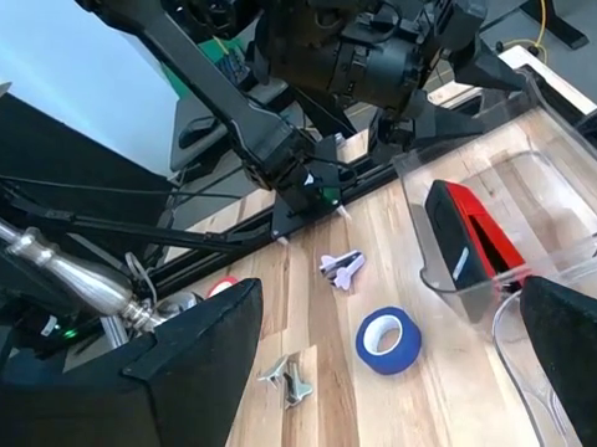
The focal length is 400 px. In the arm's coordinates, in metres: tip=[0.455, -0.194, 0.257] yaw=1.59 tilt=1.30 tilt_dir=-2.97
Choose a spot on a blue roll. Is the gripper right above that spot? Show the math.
Blue roll: pixel (391, 360)
Spot straight below the gripper: below the image
Offset right in the image: about -0.104 m
Offset up in the image: about 0.143 m
Image right, in the arm's axes = (cos(yaw), sin(yaw)) = (cos(1.59), sin(1.59)) = (-0.019, 1.000)
Image up, in the arm's axes = (-sin(yaw), cos(yaw)) = (-1.000, -0.019)
Move = offset right * image right + offset up * image up = -0.104 * (-0.019, 1.000) + 0.143 * (-1.000, -0.019) = (-0.141, -0.107) m
Goal = tip + move = (0.455, -0.194) + (-0.141, -0.107) = (0.314, -0.301) m
Distance to move = sqrt((-0.141)^2 + (-0.107)^2) = 0.177 m
Lined up (within 0.02 m)? 0.177 >= 0.02, so no
